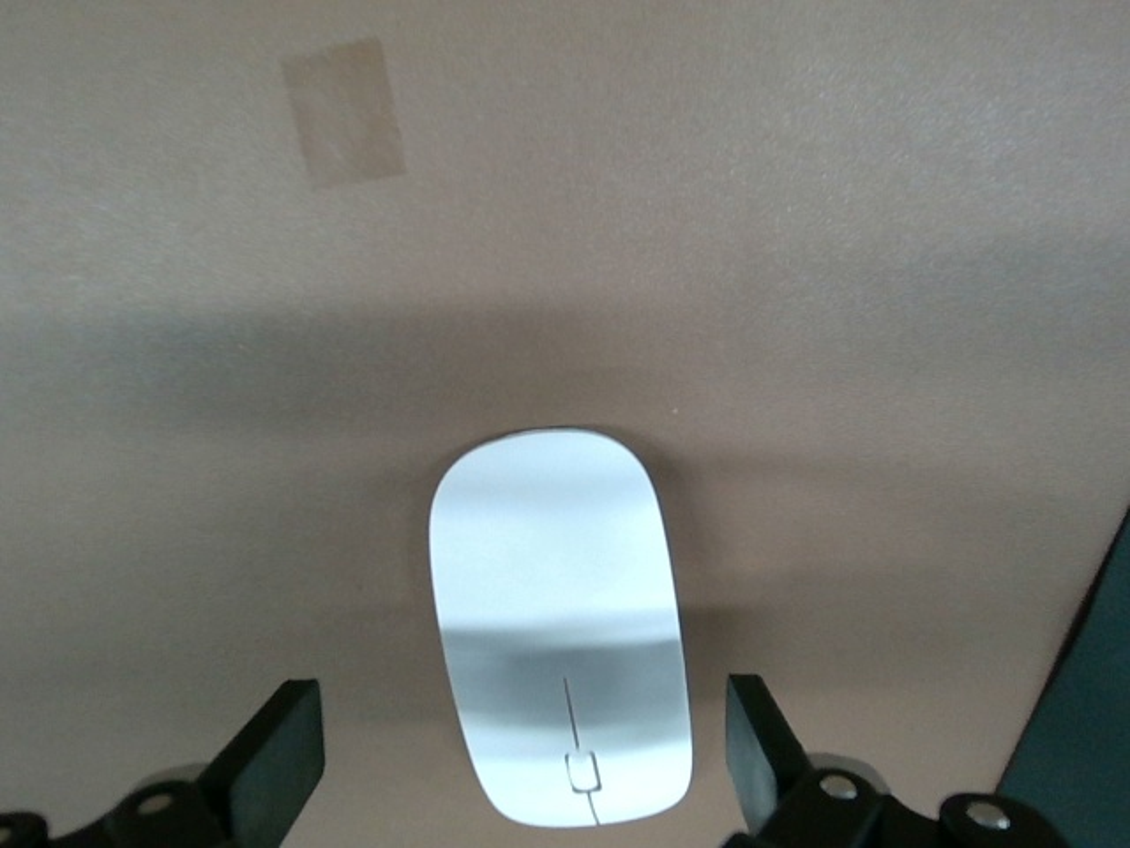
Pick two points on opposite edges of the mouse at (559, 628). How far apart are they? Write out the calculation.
Actual size ~ 5.8 cm
Edges: (442, 644), (676, 613)
Size in the image = sqrt((676 - 442)**2 + (644 - 613)**2) = 236 px
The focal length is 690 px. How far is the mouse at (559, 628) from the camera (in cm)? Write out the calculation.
Depth = focal length * actual size / size in the image = 690 * 5.8 / 236 = 17.0 cm
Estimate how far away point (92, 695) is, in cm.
19.5
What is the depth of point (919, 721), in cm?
19.0
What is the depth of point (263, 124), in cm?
15.9
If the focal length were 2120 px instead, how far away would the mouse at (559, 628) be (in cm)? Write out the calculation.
Depth = focal length * actual size / size in the image = 2120 * 5.8 / 236 = 52.1 cm
